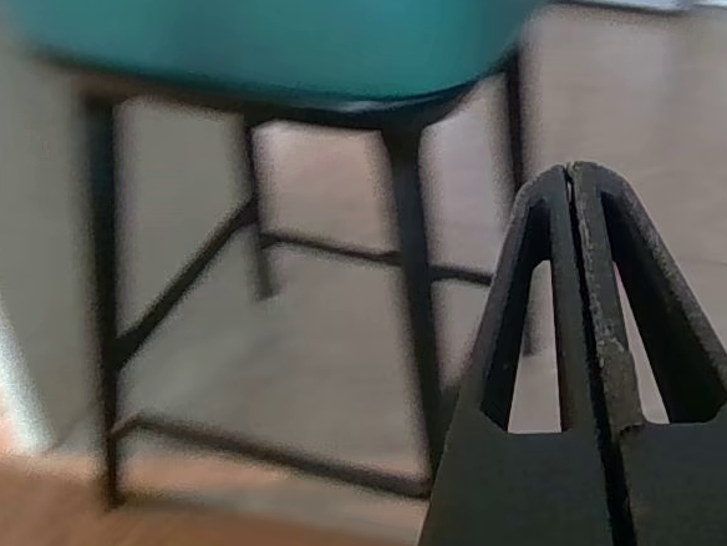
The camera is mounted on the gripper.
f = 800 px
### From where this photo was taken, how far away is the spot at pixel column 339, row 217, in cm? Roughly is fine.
144 cm

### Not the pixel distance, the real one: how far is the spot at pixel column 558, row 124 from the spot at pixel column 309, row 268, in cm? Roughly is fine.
69 cm

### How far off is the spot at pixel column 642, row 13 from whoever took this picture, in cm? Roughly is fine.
214 cm

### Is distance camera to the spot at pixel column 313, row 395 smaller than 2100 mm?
Yep

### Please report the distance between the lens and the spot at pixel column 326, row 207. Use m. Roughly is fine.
1.46 m

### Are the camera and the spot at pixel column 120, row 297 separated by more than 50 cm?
Yep

